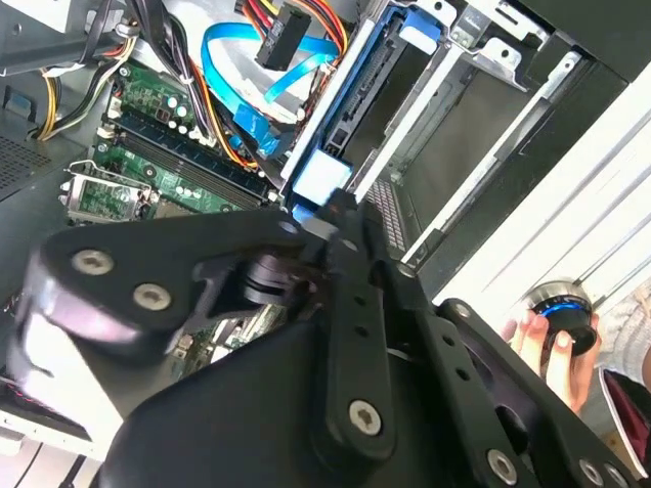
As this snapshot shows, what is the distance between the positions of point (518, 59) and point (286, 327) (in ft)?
0.530

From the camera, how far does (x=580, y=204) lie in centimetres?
38.3

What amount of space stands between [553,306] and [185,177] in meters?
0.381

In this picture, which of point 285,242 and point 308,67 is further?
point 308,67

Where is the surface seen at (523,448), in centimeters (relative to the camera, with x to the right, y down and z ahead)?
(4.5, 4.6, 9.2)

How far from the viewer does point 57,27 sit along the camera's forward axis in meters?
0.173

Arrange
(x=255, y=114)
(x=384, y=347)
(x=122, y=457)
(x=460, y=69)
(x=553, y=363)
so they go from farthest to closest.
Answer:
1. (x=553, y=363)
2. (x=460, y=69)
3. (x=255, y=114)
4. (x=384, y=347)
5. (x=122, y=457)

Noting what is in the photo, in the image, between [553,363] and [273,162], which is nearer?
[273,162]

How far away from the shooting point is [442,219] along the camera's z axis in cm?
20.7

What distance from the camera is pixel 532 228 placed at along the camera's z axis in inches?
15.66

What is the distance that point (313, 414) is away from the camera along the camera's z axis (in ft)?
0.214

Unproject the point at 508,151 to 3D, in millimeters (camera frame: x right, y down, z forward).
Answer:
(84, -42, 186)

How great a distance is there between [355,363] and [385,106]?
0.497 ft

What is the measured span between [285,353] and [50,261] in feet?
0.140

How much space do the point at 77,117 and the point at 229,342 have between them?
27.3 cm

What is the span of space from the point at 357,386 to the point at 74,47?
279 millimetres

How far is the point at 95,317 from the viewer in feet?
0.205

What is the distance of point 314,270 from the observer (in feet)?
0.359

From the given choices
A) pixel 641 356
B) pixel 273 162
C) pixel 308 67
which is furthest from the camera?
pixel 641 356

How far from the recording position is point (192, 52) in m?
0.327

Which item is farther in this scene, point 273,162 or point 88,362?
point 273,162

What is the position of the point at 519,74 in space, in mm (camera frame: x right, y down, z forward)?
(84, -74, 175)

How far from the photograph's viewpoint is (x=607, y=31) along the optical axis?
0.508 feet
